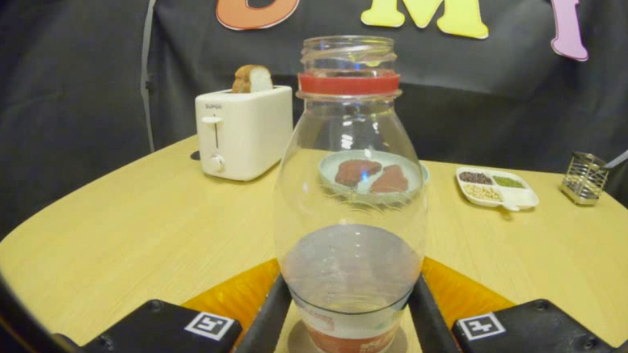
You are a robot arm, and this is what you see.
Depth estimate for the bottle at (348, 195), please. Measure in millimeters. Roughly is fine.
85

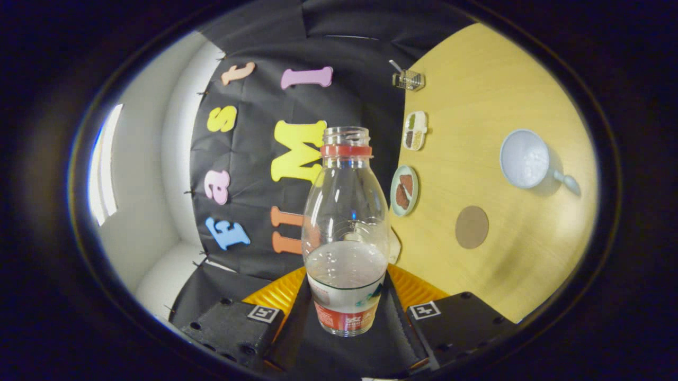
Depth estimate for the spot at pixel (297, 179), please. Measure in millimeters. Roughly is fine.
816

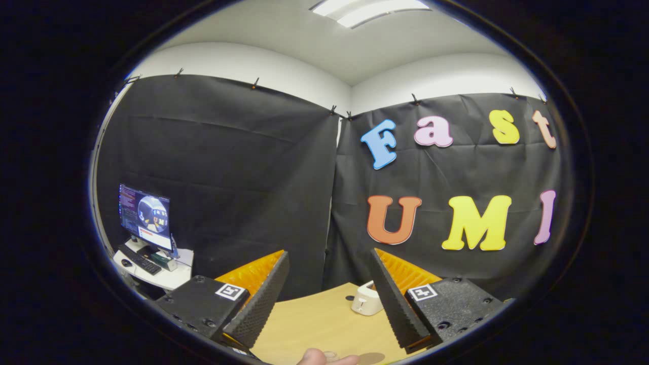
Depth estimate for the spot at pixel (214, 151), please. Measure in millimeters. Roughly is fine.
657

